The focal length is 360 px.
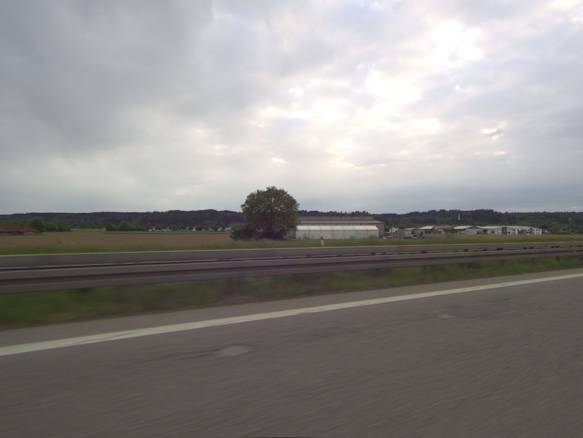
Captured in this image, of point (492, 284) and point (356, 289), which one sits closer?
point (356, 289)

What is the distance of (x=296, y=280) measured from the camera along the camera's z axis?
336 inches

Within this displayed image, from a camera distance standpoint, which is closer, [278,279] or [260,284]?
[260,284]

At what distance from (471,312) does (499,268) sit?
673 cm

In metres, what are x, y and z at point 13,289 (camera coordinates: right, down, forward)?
(-4.02, 0.97, 5.08)

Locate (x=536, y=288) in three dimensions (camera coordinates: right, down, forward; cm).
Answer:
(599, 162, 890)

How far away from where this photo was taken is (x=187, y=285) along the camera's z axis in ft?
24.5

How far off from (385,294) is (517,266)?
736 centimetres

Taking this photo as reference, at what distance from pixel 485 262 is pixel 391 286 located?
21.8 ft

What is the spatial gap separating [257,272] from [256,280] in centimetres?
126

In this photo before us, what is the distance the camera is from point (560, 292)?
8161 millimetres

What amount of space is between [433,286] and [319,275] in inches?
109

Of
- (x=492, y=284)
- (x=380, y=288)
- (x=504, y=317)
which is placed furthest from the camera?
(x=492, y=284)

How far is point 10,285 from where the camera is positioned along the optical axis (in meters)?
5.09

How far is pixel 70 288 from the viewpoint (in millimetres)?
5469

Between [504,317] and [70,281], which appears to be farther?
[504,317]

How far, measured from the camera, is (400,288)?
8.39 metres

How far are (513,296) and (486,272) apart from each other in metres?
3.35

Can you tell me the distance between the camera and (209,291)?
7.27 meters

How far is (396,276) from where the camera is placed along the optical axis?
376 inches

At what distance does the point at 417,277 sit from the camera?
30.7 feet

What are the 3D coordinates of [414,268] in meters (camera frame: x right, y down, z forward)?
(3.85, 1.47, 11.30)

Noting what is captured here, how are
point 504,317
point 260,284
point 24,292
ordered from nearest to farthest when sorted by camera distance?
point 24,292 < point 504,317 < point 260,284
